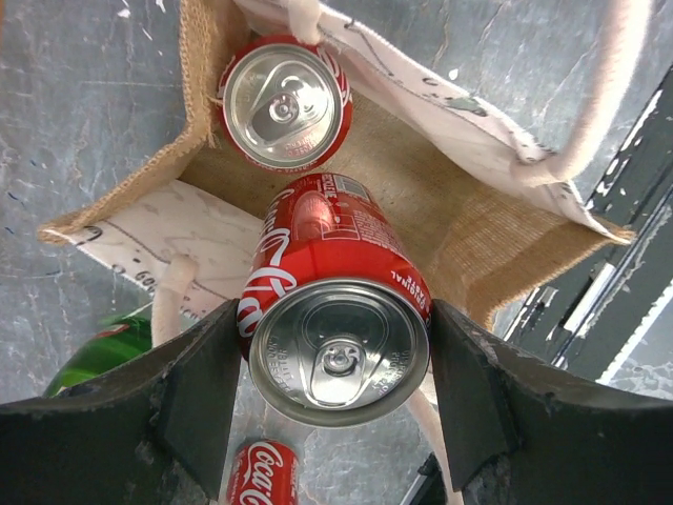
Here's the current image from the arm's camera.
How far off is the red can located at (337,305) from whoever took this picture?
around 117 millimeters

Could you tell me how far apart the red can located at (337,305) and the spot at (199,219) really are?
around 160 millimeters

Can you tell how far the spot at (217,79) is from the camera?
around 181 millimeters

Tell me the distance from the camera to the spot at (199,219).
around 248 millimeters

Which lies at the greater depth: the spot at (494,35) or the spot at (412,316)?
the spot at (494,35)

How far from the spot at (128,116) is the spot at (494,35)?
around 264 millimeters

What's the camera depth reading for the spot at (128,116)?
around 286 millimeters

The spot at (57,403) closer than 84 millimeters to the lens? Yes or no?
yes

